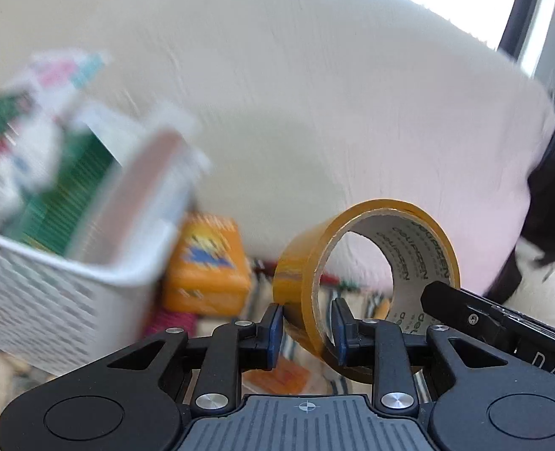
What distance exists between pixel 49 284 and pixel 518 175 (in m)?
0.62

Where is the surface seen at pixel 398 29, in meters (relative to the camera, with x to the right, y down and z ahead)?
(0.162, -0.276, 0.356)

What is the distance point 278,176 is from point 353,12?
0.25 metres

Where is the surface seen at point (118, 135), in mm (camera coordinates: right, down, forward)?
(-124, -70, 218)

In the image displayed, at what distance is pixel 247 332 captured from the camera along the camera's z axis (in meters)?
0.10

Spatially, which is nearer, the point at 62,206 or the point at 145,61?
the point at 62,206

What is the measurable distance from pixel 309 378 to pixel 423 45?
0.45 meters

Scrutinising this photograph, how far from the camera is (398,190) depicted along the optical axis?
39.9 cm

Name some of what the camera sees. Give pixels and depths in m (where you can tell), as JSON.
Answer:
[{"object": "large cream cushion", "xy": [313, 95], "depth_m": 0.372}, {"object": "orange box", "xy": [208, 273], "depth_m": 0.278}, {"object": "white mesh basket", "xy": [51, 285]}]

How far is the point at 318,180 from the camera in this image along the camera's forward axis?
0.39 m

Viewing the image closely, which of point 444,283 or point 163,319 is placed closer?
point 444,283

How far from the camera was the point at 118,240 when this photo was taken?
19.3 cm

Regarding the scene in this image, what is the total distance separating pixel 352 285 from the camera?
433mm

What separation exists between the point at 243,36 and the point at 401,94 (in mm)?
221

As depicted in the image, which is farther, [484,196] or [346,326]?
[484,196]

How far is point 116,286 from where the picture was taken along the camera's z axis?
168mm

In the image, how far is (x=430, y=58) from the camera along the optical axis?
365 millimetres

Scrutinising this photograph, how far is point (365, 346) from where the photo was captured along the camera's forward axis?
9.7 cm
